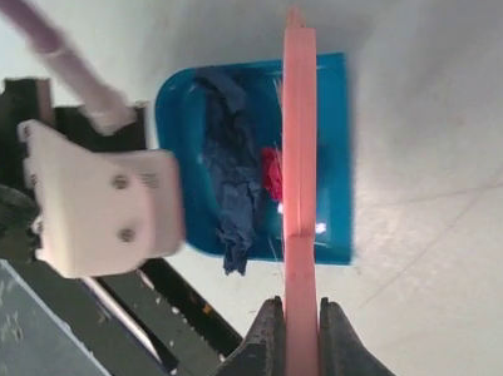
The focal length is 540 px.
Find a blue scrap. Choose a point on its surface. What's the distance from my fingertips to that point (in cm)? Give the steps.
Where the fingertips would meet: pixel (304, 310), depth ≈ 14.9 cm
Blue scrap: pixel (230, 148), depth ≈ 32.5 cm
Forward = object depth - fingertip depth = 32.5 - 14.9 = 17.6 cm
Right of the fingertips ≈ -4.7 cm
Down from the fingertips ≈ -7.7 cm
Distance = sqrt(forward^2 + right^2 + down^2) = sqrt(17.6^2 + (-4.7)^2 + (-7.7)^2) = 19.8 cm
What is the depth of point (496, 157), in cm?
28.5
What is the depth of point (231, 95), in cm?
31.4
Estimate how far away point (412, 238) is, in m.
0.32
